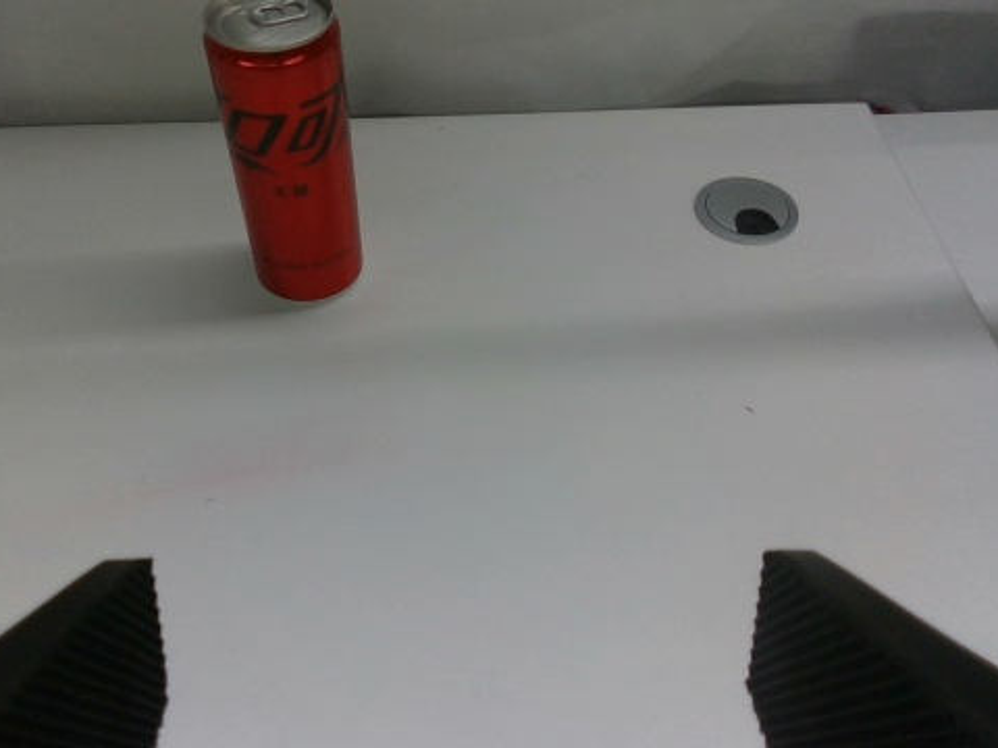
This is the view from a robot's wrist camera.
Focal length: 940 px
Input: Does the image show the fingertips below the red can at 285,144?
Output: yes
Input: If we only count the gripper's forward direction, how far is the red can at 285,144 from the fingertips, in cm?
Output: 31.4
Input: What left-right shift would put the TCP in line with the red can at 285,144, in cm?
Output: left by 6.6
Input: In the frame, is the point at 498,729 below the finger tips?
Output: yes
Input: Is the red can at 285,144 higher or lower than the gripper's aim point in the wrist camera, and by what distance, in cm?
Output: up by 2.7
